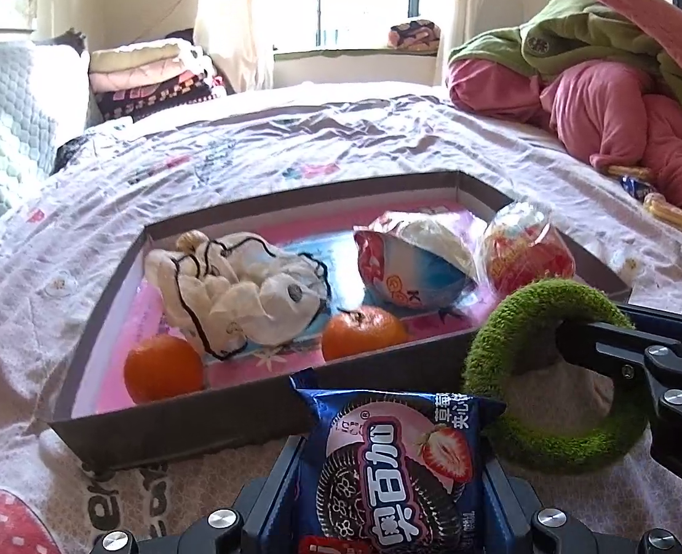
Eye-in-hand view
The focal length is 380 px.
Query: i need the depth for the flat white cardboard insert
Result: not in this picture
